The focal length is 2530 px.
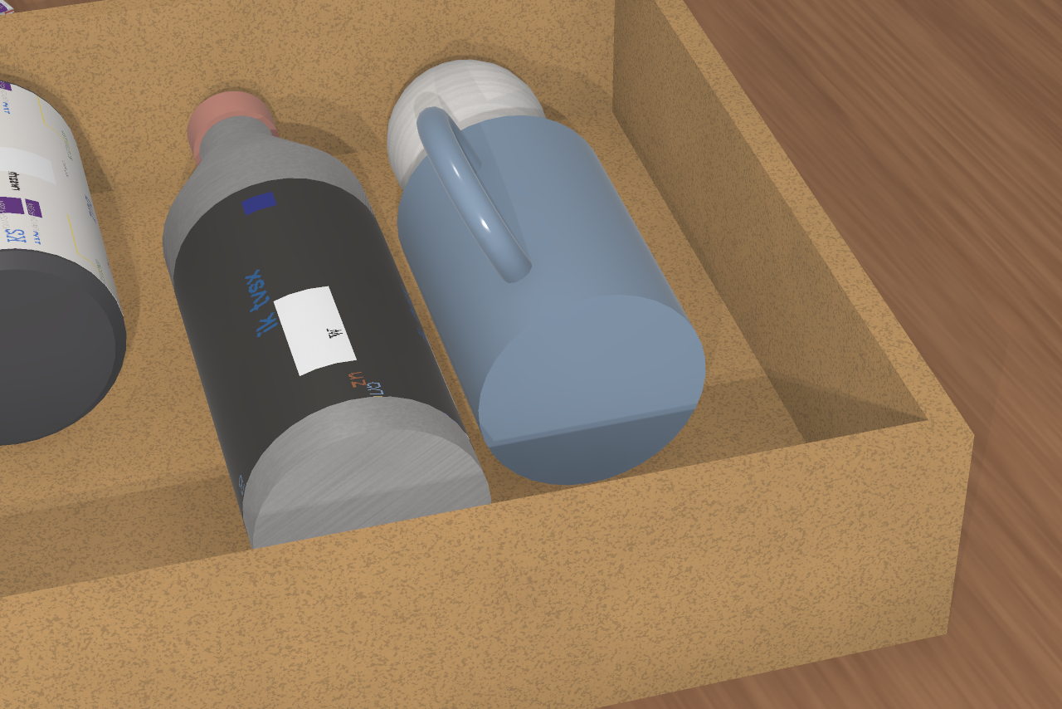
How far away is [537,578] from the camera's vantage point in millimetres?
673

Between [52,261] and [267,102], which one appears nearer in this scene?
[52,261]

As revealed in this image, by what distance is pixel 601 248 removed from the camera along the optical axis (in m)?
0.76

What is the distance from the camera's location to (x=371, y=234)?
0.79 metres

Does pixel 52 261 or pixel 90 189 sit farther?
pixel 90 189

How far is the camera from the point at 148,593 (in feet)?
2.10

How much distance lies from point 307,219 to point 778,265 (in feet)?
0.49

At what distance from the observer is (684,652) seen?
70.7 cm

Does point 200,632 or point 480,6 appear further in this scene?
point 480,6

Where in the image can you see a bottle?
(307, 339)

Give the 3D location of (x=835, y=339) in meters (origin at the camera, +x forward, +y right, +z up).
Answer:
(0.754, 0.091, 0.004)

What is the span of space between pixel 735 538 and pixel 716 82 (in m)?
0.20

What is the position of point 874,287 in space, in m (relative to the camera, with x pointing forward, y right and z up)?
(0.741, 0.101, 0.020)

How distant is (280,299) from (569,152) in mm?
117

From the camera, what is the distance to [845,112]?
0.95m

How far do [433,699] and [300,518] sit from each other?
0.207 feet

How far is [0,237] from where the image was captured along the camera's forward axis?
75.8 centimetres

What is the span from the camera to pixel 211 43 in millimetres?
884
